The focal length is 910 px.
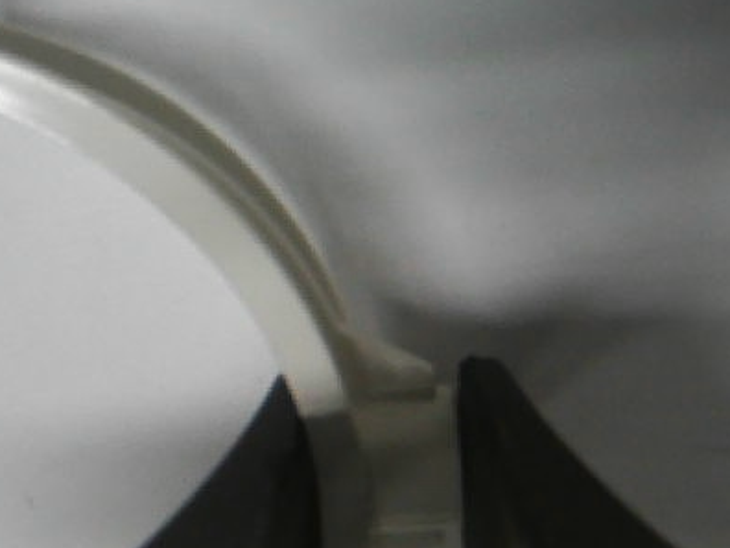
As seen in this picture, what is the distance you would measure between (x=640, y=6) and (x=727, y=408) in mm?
55

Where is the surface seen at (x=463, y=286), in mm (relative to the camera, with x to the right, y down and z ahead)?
(14, 2, 125)

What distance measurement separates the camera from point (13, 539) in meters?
0.144

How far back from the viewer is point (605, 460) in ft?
0.419

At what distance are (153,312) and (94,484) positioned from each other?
0.028m

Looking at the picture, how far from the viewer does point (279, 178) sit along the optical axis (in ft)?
0.409

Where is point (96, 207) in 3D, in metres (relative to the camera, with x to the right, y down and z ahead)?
(-0.038, -0.009, 0.130)

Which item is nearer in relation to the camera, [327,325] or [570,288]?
[327,325]

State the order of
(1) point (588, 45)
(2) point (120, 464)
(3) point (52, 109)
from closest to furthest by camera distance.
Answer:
(3) point (52, 109) → (1) point (588, 45) → (2) point (120, 464)

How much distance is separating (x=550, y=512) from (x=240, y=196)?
46 mm

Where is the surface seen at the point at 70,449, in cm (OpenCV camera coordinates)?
(-4.3, 2.6, 13.9)

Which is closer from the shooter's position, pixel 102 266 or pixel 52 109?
pixel 52 109

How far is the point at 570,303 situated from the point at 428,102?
3.3 cm

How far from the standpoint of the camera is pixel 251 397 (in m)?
0.133

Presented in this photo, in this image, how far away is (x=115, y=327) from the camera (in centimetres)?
13.3

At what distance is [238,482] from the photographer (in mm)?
87

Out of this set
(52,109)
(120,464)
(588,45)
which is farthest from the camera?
(120,464)

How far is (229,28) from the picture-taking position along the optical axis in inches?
4.75

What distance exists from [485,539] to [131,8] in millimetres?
84

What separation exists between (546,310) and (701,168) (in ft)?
0.090

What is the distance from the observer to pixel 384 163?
0.122 m

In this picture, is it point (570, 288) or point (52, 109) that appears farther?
point (570, 288)

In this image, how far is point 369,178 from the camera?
0.123m
